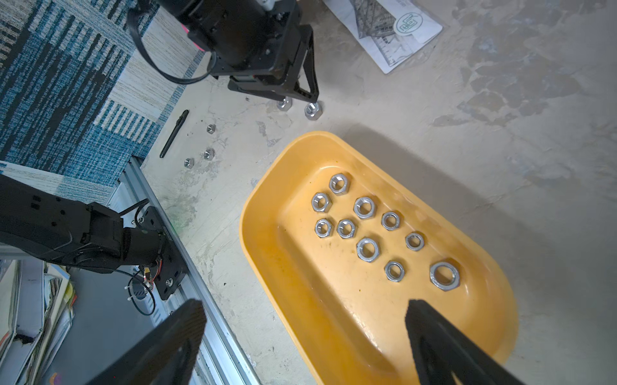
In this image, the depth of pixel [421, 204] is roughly 178 mm.
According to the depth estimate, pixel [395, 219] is 242 mm from the camera.
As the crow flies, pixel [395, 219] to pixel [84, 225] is 415 mm.
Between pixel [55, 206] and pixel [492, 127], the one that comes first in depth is pixel [492, 127].
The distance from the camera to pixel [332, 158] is 290 mm.
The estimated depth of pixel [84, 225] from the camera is 303 mm.
